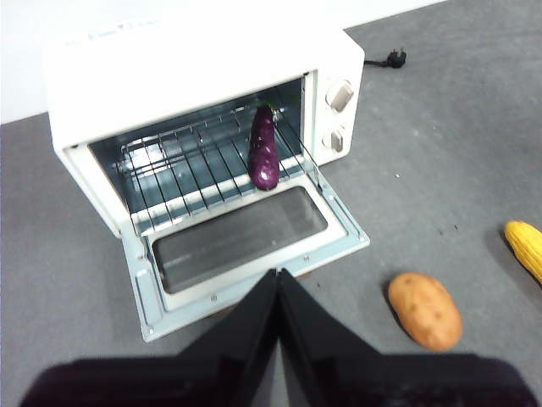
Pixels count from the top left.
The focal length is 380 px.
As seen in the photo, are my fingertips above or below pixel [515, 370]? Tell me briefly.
The fingertips appear above pixel [515, 370] in the photo.
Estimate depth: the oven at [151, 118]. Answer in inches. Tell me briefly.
Around 16.0 inches.
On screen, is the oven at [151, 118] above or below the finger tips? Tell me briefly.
The oven at [151, 118] appears above the finger tips in the image.
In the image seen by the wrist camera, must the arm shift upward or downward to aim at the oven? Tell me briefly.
The answer is up.
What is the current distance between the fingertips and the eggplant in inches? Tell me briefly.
14.5 inches, roughly.
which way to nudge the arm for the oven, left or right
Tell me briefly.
left
